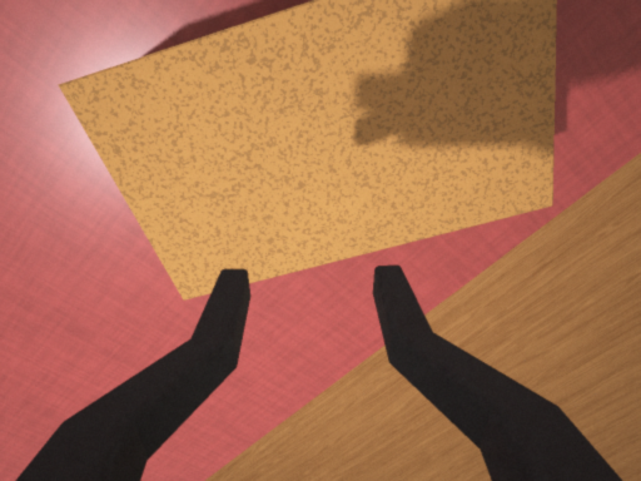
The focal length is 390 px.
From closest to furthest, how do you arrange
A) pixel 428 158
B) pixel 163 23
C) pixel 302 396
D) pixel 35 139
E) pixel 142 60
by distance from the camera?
pixel 142 60, pixel 428 158, pixel 163 23, pixel 35 139, pixel 302 396

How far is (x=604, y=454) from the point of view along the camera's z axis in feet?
6.47

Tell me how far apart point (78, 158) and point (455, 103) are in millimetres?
236

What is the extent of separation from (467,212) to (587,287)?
1.54m

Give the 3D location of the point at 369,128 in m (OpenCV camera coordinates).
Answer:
(0.022, -0.050, 0.176)

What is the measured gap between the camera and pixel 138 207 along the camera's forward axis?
0.19 metres

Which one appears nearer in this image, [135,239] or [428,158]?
[428,158]

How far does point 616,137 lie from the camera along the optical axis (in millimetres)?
267

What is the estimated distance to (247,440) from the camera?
16.43 inches

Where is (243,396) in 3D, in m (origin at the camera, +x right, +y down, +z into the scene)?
(-0.075, 0.151, 0.383)

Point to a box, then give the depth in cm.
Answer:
[328, 132], 17.6 cm

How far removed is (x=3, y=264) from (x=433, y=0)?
0.34m

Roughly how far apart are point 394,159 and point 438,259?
0.494 ft

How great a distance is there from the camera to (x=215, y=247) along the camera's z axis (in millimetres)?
203

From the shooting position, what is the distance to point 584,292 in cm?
144.8

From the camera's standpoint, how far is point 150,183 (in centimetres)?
18.5

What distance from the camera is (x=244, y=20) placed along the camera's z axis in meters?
0.23
